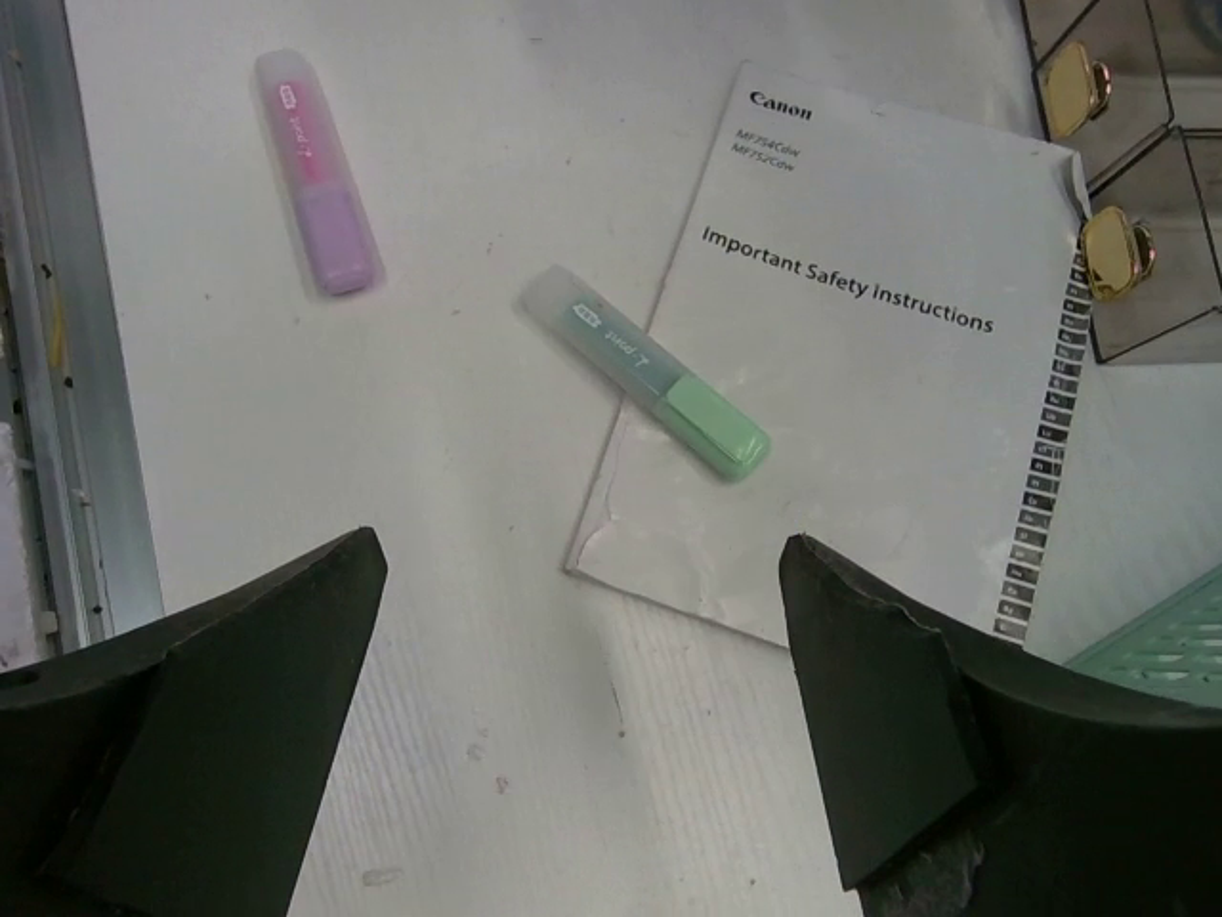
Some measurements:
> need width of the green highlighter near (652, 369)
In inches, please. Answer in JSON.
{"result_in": 0.9}
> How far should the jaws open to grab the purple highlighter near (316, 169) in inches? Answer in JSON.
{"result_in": 1.1}
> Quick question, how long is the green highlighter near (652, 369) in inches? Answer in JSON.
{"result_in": 4.9}
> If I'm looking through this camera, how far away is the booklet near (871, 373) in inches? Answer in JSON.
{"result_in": 12.6}
